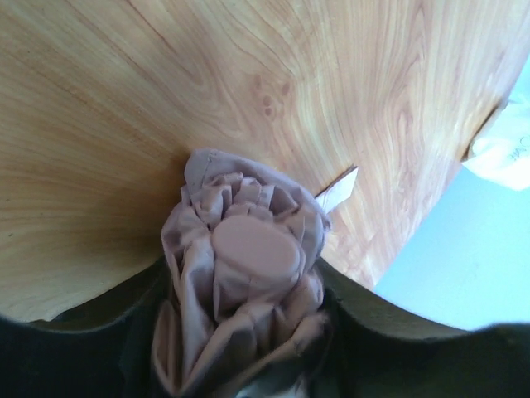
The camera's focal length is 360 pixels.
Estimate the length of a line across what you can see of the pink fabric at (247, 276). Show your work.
Real span: about 4.0 cm
Edge pixels: (170, 270), (320, 282)
Span in the image = sqrt((320 - 170)^2 + (282 - 270)^2) = 150 px
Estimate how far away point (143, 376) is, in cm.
7.9
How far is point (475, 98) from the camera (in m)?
0.446
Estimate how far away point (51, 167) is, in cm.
8.8
